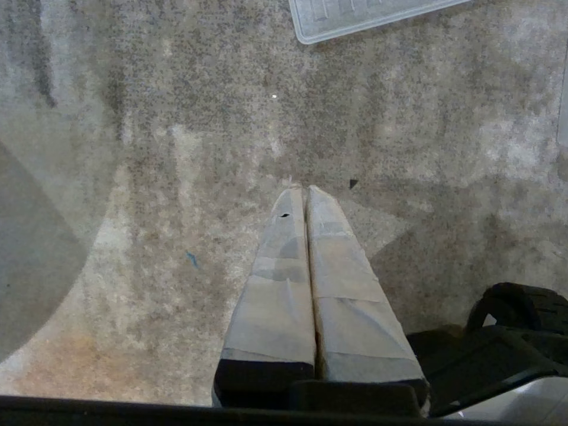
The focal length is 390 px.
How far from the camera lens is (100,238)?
0.538m

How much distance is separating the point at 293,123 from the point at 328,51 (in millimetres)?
99

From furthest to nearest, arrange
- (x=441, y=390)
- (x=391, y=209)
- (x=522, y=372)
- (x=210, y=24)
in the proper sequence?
(x=391, y=209) > (x=210, y=24) > (x=441, y=390) > (x=522, y=372)

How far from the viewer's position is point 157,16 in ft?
1.550

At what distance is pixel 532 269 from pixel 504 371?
0.290m

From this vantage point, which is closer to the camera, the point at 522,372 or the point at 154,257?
the point at 522,372

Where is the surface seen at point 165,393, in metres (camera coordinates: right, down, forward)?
(-0.189, 0.291, 0.596)

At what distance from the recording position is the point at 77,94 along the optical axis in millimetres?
492

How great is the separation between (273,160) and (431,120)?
0.698 feet

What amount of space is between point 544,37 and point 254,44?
1.181ft

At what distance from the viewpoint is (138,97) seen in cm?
49.4

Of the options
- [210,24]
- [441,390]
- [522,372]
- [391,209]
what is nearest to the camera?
[522,372]

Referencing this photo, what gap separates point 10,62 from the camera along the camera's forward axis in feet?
1.582

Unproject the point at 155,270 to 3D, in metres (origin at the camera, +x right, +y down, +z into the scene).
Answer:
(-0.188, 0.084, 0.549)

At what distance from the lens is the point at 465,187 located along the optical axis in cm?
52.6

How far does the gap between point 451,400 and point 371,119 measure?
335 millimetres

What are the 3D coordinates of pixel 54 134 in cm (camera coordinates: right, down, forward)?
(-31.2, -10.8, 50.4)

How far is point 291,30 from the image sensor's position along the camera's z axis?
1.570 ft

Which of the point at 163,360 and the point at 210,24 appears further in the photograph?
the point at 163,360

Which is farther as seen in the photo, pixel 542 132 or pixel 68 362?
pixel 68 362

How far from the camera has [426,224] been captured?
538mm

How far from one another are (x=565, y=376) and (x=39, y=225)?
24.82 inches

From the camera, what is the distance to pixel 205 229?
0.536 meters
